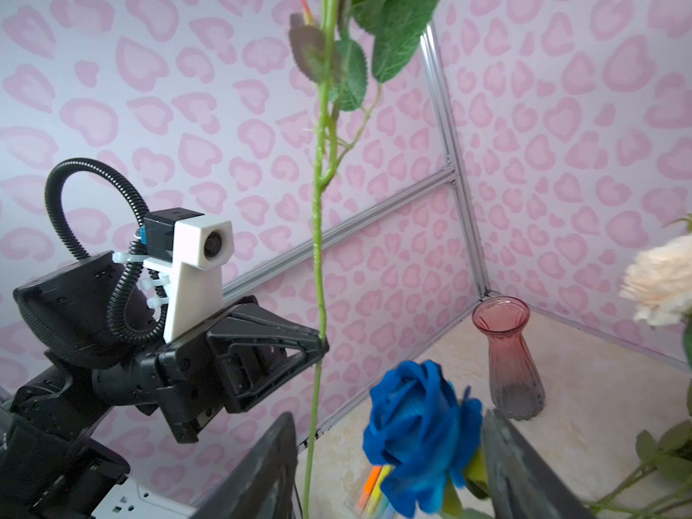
Q1. The gripper needs to line up with the deep blue rose at pixel (423, 427); what side-to-side move does that take?
A1. right: 1.8 centimeters

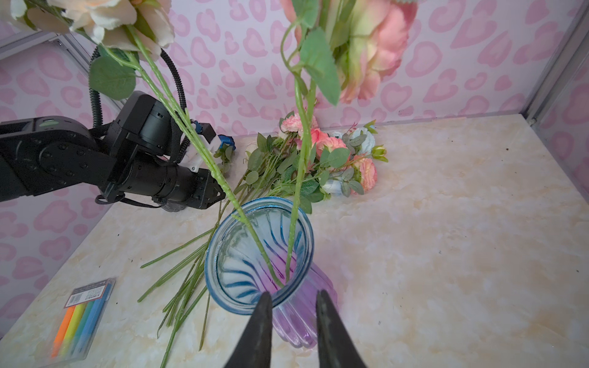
Q2. The gripper needs to line up with the pink rose at pixel (365, 165); what side-to-side move does that take?
A2. right: 14.8 centimeters

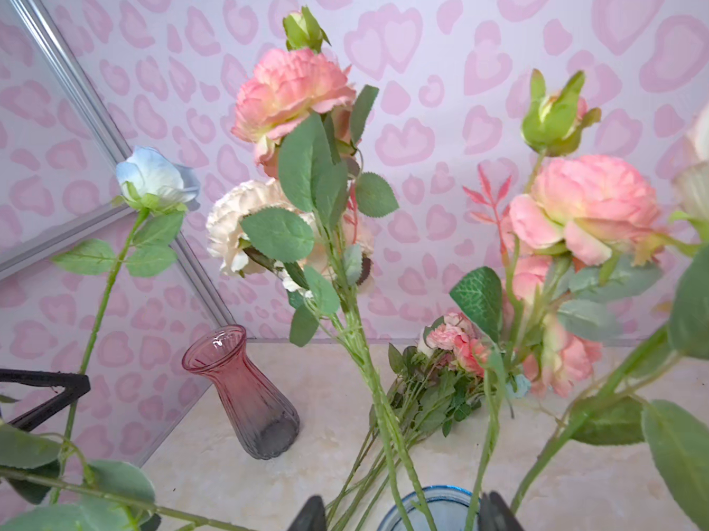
Q3. The gripper needs to line up with the long green artificial rose stem at pixel (10, 473); what side-to-side move does that take?
A3. left: 17.9 centimeters

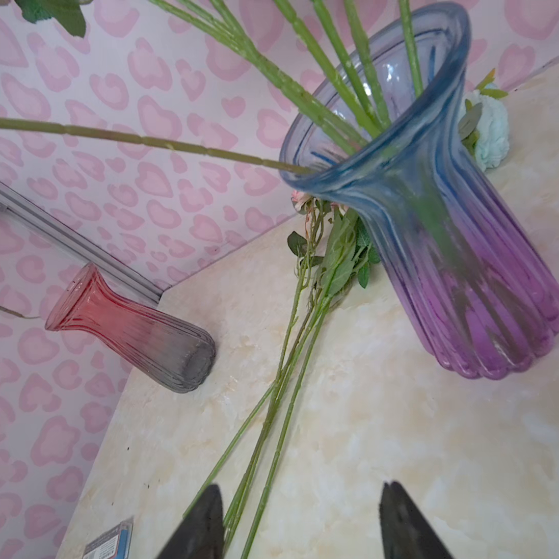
Q4. The gripper needs to line up with the purple-blue vase at pixel (481, 296); what side-to-side move does that take?
A4. right: 11.5 centimeters

